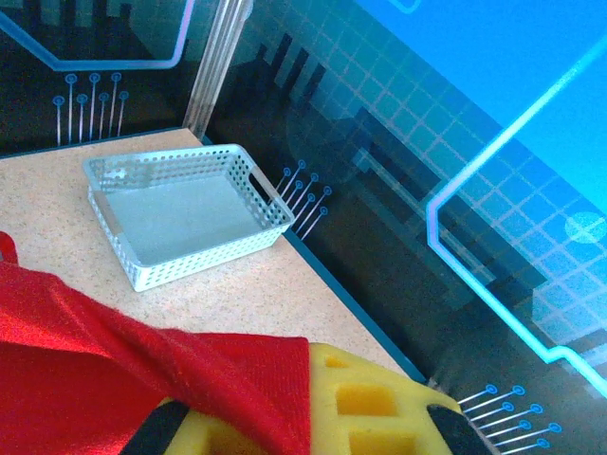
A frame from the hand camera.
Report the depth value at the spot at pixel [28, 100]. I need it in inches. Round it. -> roughly 22 in
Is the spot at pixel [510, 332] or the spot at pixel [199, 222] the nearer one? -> the spot at pixel [510, 332]
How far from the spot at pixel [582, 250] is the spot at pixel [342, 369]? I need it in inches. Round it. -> roughly 20 in
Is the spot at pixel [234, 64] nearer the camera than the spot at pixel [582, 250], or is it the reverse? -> the spot at pixel [582, 250]
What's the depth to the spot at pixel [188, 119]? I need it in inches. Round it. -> roughly 32 in
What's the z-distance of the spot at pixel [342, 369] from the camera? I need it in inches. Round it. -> roughly 3 in
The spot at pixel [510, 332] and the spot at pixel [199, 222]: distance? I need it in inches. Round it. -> roughly 21 in
